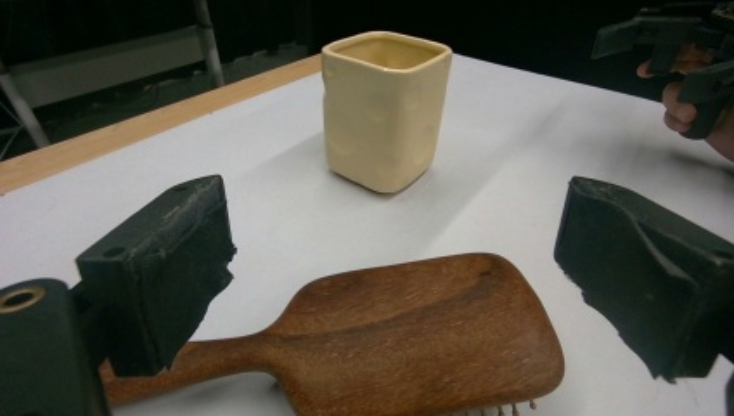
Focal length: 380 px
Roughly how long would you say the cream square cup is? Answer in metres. 0.138 metres.
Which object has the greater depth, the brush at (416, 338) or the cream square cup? The cream square cup.
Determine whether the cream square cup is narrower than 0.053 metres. No.
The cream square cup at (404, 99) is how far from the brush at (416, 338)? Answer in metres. 0.164 metres.
